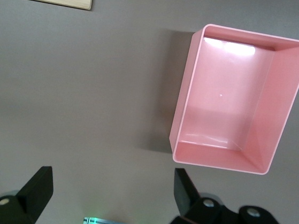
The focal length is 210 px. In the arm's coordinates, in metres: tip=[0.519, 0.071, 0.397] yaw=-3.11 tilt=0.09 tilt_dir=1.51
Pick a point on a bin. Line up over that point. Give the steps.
Bin: at (182, 106)
Going straight down, the gripper lands at: (124, 88)
Error right in the image ~ 0.136 m
Error up in the image ~ -0.032 m
Image right, in the arm's axes = (cos(yaw), sin(yaw)) = (cos(-3.11), sin(-3.11)) = (-1.000, -0.032)
Image up, in the arm's axes = (-sin(yaw), cos(yaw)) = (0.032, -1.000)
Move = error right * image right + error up * image up = 0.136 * (-1.000, -0.032) + (-0.032) * (0.032, -1.000) = (-0.137, 0.028) m
New position = tip + move = (0.519, 0.071) + (-0.137, 0.028) = (0.382, 0.099) m
Length of the move = sqrt((-0.137)**2 + 0.028**2) = 0.140 m
Lined up before the move (within 0.02 m)? 0.140 >= 0.02, so no
